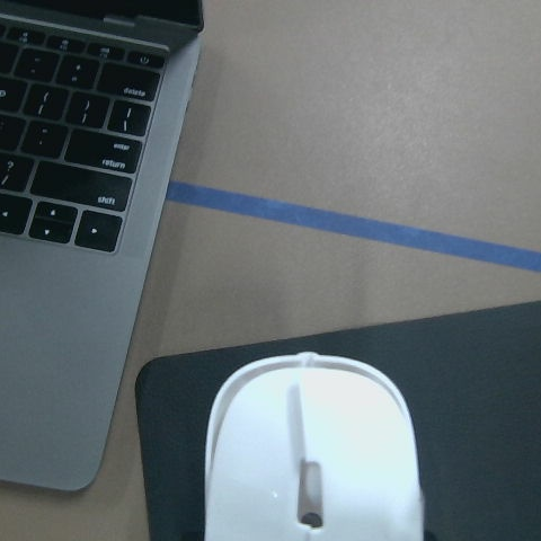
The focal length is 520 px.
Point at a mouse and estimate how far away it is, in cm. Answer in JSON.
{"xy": [315, 452], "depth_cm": 16.7}
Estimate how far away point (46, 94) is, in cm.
23.7
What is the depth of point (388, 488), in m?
0.17
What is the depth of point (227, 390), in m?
0.19
